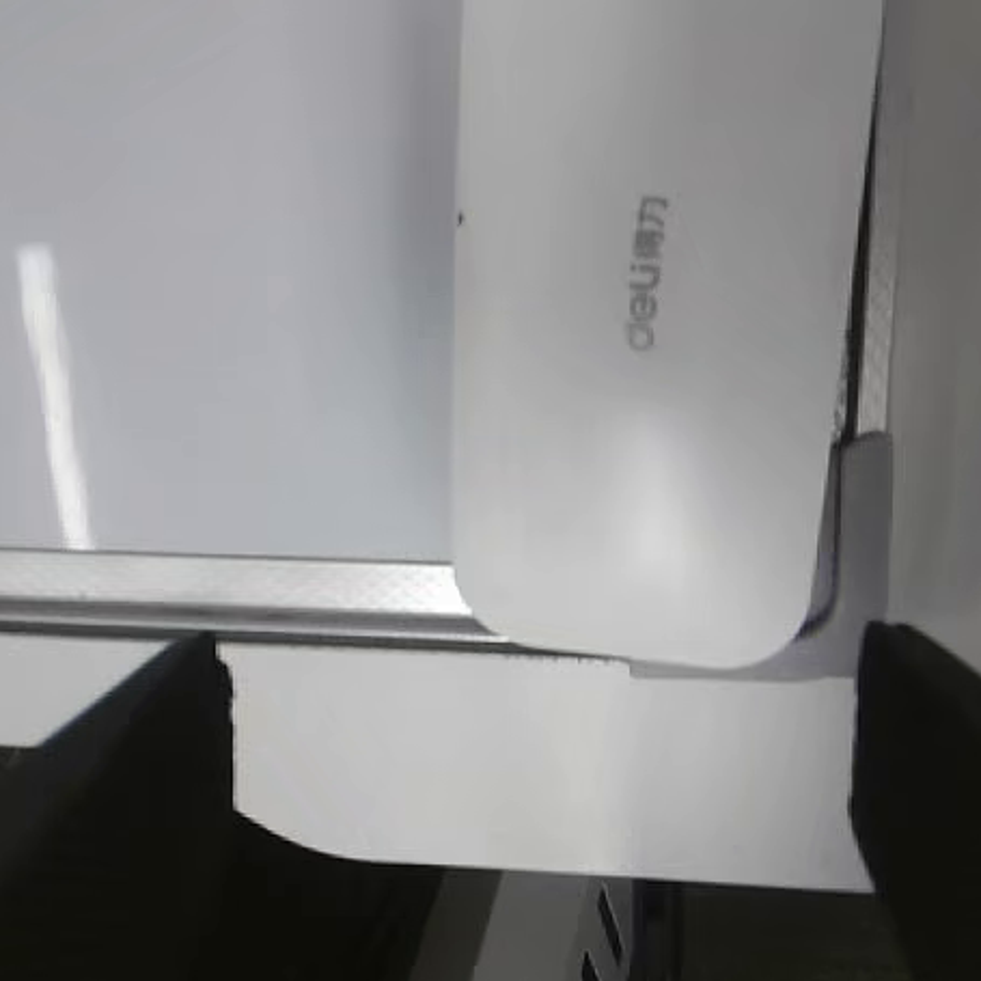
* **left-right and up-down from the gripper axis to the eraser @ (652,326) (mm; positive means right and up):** (20, 25)
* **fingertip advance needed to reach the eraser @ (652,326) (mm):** 66
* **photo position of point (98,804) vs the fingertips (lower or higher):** lower
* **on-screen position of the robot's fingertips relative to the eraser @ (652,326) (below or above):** below
